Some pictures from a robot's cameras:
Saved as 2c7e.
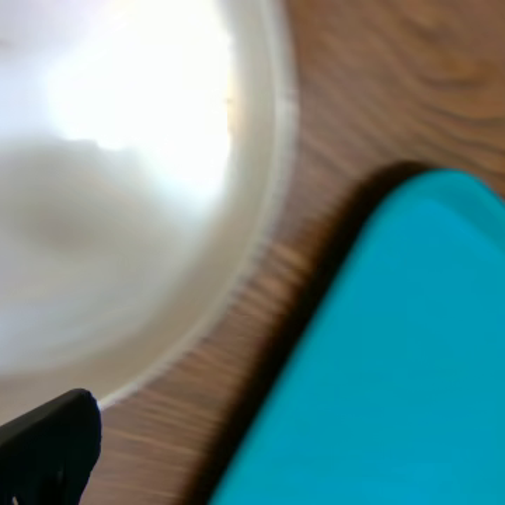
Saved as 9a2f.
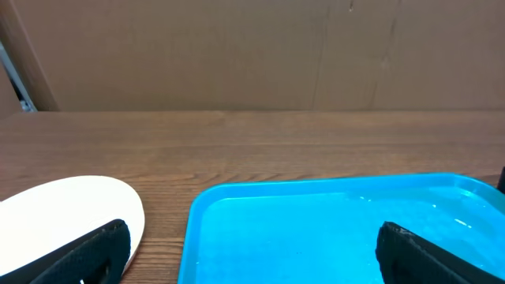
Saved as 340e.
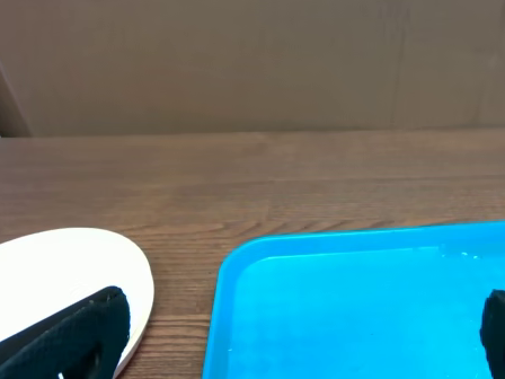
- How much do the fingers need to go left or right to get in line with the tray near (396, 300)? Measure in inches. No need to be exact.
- Roughly 3 in right for the tray near (396, 300).
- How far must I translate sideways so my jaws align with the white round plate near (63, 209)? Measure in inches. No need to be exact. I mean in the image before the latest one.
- Something like 9 in left.
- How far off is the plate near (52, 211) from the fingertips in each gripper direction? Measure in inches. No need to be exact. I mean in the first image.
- 3 in left, 1 in up and 2 in forward to reach the plate near (52, 211).
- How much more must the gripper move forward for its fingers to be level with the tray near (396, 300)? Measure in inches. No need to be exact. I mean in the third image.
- About 6 in along the axis.
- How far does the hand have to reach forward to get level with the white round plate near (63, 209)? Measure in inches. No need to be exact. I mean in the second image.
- Around 7 in to go.
